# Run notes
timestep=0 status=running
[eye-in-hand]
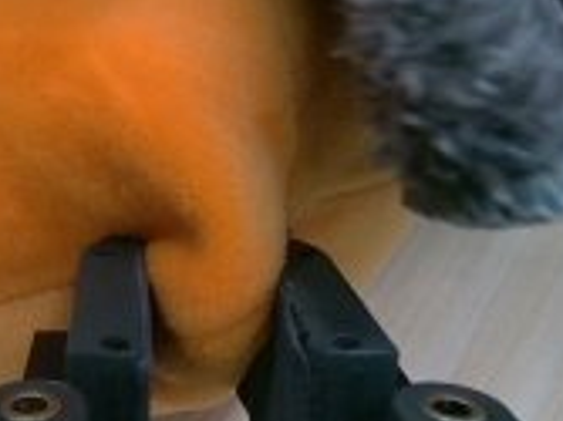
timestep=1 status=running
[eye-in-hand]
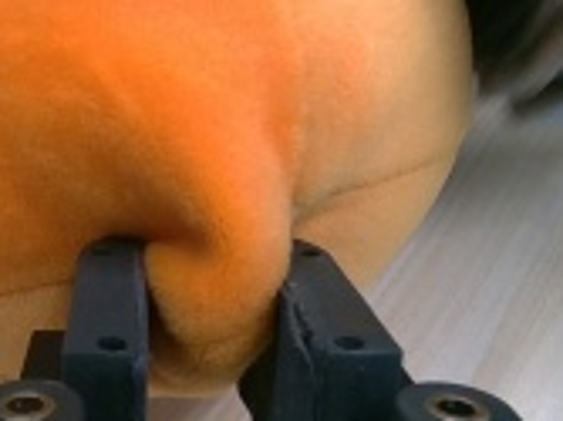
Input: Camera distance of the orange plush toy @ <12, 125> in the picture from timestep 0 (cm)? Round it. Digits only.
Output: 9
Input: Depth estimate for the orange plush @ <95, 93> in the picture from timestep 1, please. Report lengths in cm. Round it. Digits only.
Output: 9
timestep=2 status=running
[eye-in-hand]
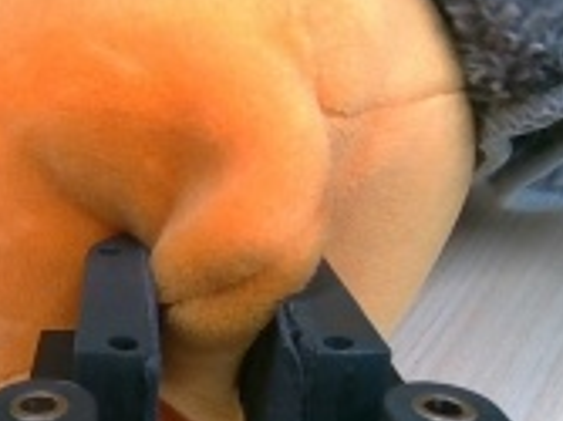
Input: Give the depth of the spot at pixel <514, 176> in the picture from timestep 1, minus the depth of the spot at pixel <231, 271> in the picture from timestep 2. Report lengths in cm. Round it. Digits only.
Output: 16
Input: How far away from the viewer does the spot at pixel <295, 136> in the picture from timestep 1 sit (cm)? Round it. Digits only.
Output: 10
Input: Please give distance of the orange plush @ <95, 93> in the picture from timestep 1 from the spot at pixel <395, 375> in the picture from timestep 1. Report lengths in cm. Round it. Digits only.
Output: 5
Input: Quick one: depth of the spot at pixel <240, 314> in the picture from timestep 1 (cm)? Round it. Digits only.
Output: 9
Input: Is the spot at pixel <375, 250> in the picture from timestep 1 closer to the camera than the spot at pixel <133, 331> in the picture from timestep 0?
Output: No
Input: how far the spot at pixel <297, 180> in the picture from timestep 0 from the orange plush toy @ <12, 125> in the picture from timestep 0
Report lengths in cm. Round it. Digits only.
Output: 5
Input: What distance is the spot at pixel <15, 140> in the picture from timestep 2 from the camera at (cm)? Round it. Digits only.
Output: 9
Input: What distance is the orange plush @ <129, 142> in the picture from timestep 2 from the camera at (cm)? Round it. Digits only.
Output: 9
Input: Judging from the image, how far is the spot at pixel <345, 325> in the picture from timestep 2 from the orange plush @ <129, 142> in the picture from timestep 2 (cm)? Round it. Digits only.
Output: 4
